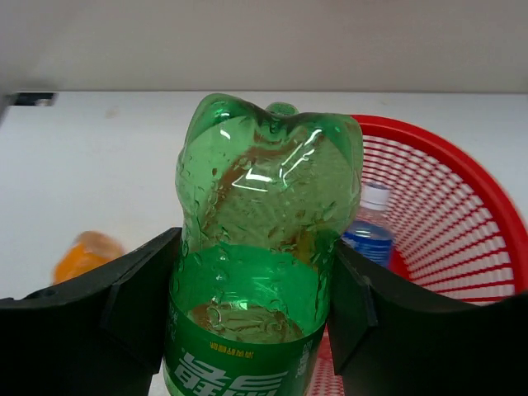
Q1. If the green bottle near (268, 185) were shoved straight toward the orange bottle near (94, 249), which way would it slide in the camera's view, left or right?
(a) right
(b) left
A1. b

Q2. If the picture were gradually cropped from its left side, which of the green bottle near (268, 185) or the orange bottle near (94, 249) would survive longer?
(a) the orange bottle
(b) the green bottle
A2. b

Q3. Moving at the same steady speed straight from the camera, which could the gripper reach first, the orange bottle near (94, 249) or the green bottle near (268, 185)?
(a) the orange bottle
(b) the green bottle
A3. b

